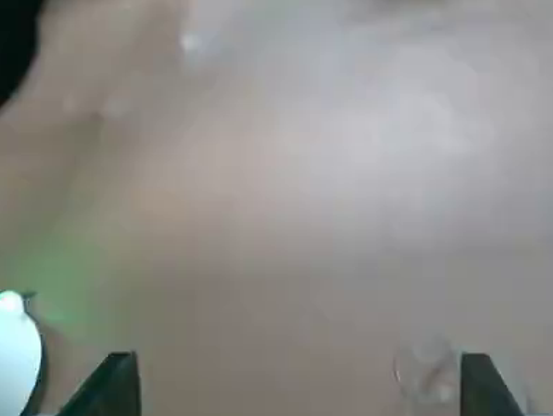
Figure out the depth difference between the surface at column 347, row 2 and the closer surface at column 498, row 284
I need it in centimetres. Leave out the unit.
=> 24.1
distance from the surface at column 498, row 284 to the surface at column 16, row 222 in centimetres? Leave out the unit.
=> 60.0
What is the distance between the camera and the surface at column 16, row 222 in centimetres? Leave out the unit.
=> 73.7
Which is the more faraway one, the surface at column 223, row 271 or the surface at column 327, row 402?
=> surface at column 223, row 271
